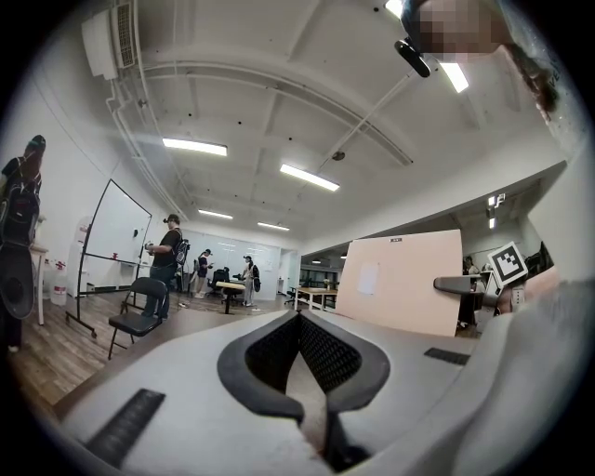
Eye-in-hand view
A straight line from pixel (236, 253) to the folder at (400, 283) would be 18.7 feet long.
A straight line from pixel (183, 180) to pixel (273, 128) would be 12.9 feet long.
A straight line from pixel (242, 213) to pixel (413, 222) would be 19.0 feet long.
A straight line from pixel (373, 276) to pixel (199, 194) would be 20.1 feet long.
